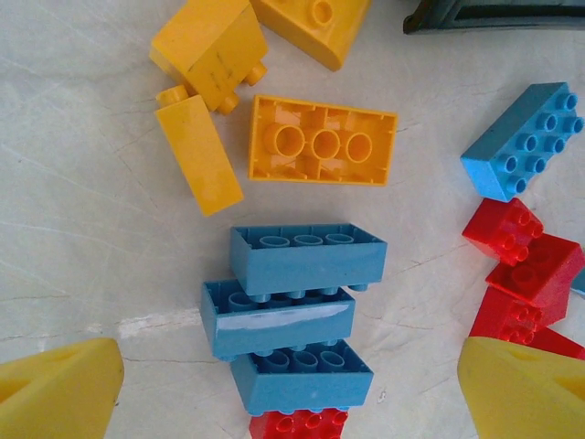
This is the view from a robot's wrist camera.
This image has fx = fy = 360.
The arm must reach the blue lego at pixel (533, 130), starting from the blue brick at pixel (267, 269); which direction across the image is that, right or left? Right
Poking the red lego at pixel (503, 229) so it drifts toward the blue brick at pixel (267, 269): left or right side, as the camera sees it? Right
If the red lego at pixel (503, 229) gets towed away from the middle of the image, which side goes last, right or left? Left
